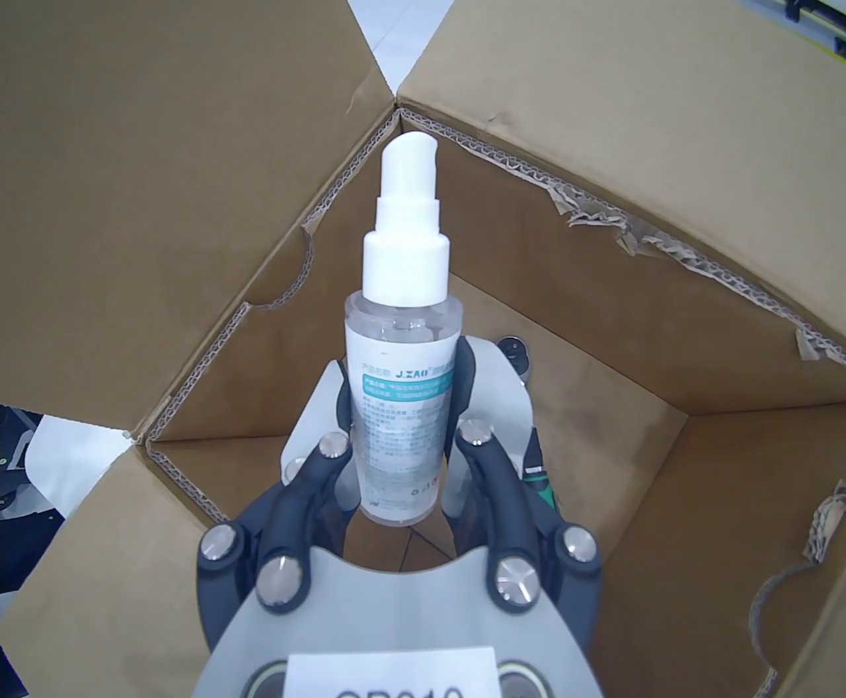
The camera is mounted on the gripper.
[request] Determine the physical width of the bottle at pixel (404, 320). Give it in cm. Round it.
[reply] About 4 centimetres, judging by the image.
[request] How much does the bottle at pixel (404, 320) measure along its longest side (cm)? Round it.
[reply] 13 centimetres.
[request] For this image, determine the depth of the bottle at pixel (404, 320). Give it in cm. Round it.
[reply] Its depth is about 9 centimetres.
